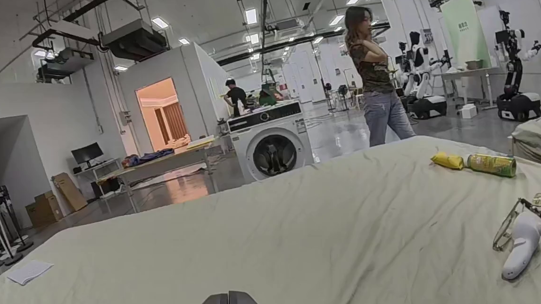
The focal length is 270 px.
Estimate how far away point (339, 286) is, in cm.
40.7
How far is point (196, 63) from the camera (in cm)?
664.4
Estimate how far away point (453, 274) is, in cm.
31.5
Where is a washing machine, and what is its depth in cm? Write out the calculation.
Position in the image: (270, 142)
Edge pixels: (235, 150), (306, 131)
Size in pixels = √((306 − 235)² + (150 − 131)²) = 73 px
Real size ≈ 58.6 cm
Depth = focal length × real size / size in pixels = 270 × 58.6 / 73 = 216.7 cm
